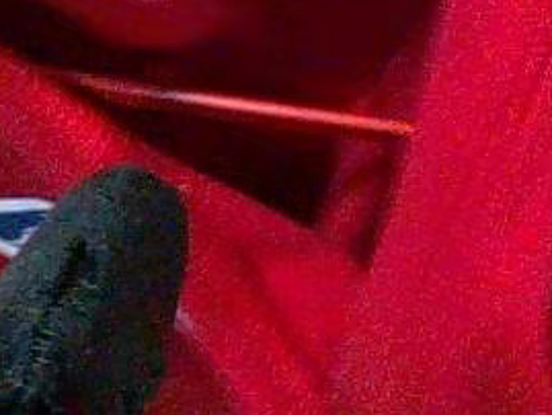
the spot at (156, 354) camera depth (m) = 0.092
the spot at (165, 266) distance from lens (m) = 0.093
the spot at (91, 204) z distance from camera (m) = 0.085
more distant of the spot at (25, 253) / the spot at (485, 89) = spot at (485, 89)
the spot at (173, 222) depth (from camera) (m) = 0.097
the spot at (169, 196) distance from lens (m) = 0.096
